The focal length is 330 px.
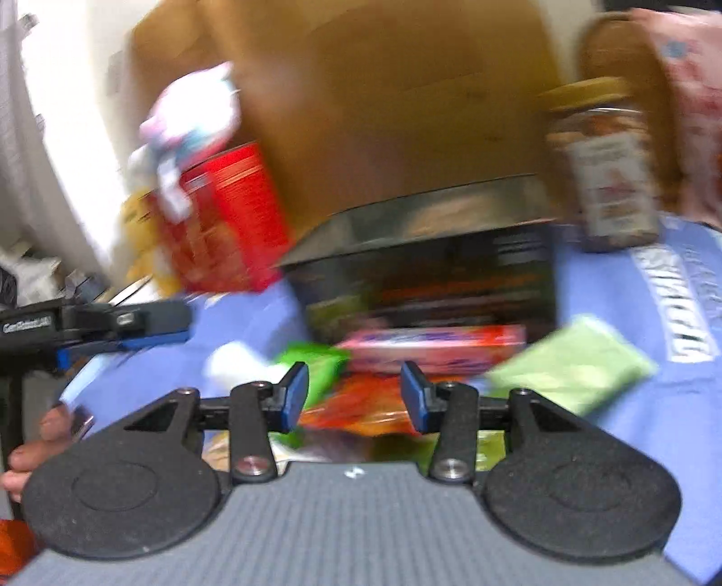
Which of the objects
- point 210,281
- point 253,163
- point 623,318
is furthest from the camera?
point 210,281

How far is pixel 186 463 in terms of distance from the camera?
53 millimetres

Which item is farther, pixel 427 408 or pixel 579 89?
pixel 579 89

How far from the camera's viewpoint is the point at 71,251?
704 millimetres

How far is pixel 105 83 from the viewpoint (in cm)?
52.0

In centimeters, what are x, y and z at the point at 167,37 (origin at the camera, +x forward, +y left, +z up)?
(40.4, 32.8, 44.9)

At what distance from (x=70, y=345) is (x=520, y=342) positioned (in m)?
0.294

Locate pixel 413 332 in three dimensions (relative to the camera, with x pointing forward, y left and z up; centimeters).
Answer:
(23.2, -4.3, -3.1)

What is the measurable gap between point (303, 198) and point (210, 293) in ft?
0.688

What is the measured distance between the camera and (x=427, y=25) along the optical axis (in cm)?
28.7

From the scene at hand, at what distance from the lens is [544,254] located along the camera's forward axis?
7.03 inches

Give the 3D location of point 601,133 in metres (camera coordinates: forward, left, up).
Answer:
(0.210, -0.219, 0.136)

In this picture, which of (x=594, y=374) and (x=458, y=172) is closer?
(x=594, y=374)

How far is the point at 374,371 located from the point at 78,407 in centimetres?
41.4

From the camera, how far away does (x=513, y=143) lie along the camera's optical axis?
33.6 cm

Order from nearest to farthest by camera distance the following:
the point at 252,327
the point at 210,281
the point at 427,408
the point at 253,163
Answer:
the point at 427,408, the point at 252,327, the point at 253,163, the point at 210,281

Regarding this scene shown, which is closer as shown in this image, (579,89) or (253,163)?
(579,89)

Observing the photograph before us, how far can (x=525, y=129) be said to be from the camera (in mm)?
319

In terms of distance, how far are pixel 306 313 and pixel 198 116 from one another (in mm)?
302

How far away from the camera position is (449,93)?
332mm

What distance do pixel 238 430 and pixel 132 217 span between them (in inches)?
23.28

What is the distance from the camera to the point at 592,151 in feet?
0.732

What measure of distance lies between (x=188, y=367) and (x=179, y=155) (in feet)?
0.884
